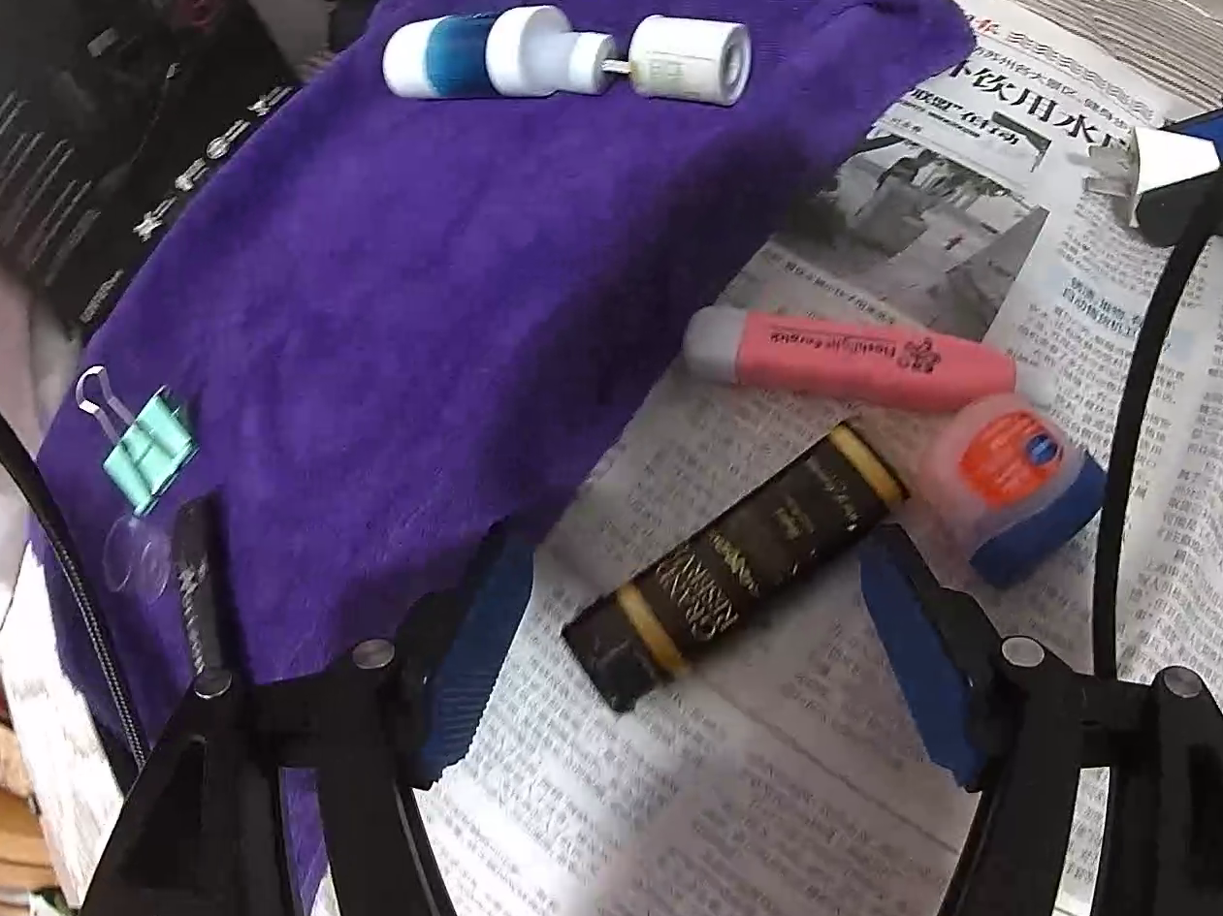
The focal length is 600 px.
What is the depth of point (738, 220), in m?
0.16
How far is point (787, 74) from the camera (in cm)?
13.9
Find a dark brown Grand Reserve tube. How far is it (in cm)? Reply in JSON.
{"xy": [638, 637], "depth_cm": 11.1}
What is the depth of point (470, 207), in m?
0.18
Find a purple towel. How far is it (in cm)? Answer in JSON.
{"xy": [412, 313], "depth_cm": 16.5}
